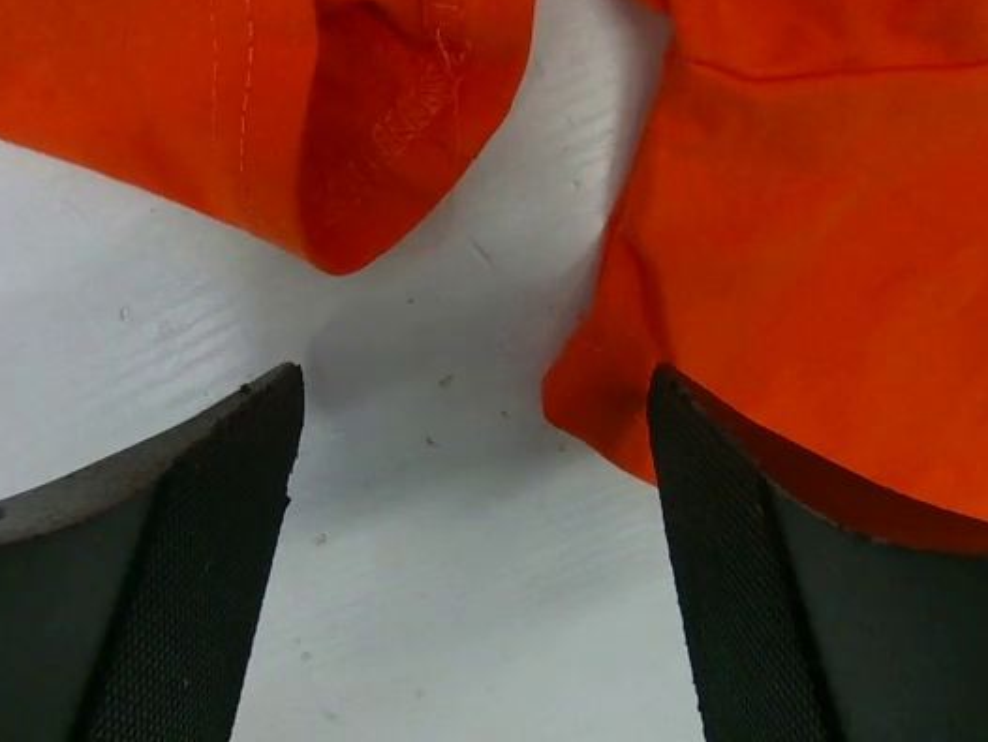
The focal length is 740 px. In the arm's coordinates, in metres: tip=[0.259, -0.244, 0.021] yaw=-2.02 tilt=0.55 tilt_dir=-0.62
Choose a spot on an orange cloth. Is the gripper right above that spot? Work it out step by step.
Orange cloth: at (273, 32)
Spot straight below the gripper: (463, 390)
Offset right in the image ≈ -0.031 m
Offset up in the image ≈ 0.073 m
Image right, in the arm's axes = (cos(yaw), sin(yaw)) = (cos(-2.02), sin(-2.02)) = (-0.434, -0.901)
Image up, in the arm's axes = (-sin(yaw), cos(yaw)) = (0.901, -0.434)
Move = offset right · image right + offset up · image up = -0.031 · (-0.434, -0.901) + 0.073 · (0.901, -0.434) = (0.079, -0.004) m
Goal = tip + move = (0.259, -0.244) + (0.079, -0.004) = (0.338, -0.248) m
Length of the move = √(0.079² + (-0.004)²) = 0.079 m
Lined up (within 0.02 m)? 0.079 ≥ 0.02, so no
